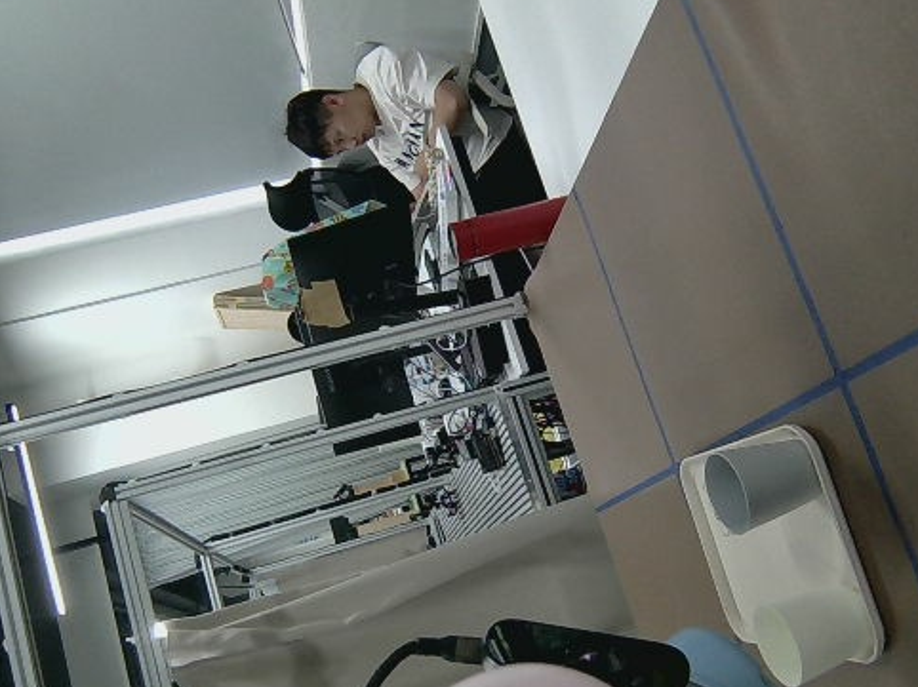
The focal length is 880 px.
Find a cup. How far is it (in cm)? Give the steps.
Position in the image: (758, 484)
Edges: (711, 499), (814, 464)
Apparent size = sqrt((814 - 711)**2 + (499 - 464)**2) = 109 px
Physical size ~ 9.5 cm
Distance from the camera = focal length * physical size / apparent size = 880 * 9.5 / 109 = 76.7 cm
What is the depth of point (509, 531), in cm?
202.6
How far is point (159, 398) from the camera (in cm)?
144.4
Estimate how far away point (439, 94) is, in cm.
245.9
